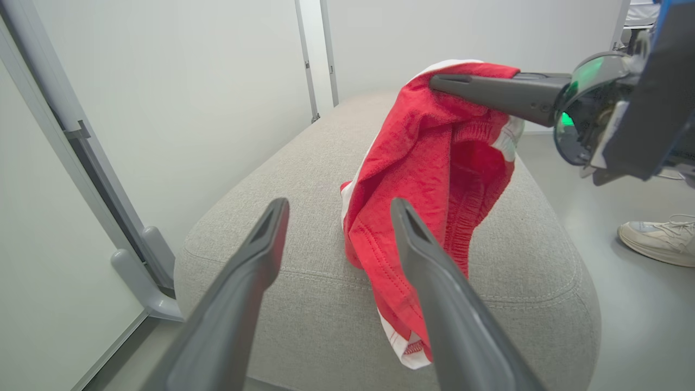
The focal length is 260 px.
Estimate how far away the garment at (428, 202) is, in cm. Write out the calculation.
True size ≈ 10.2 cm
Opposite edges: (357, 172), (478, 224)
Apparent size = √((478 − 357)² + (224 − 172)²) = 132 px
Distance = focal length × true size / apparent size = 260 × 10.2 / 132 = 20.1 cm
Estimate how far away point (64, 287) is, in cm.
45.1
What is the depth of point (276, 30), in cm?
109.8
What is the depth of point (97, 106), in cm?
49.6
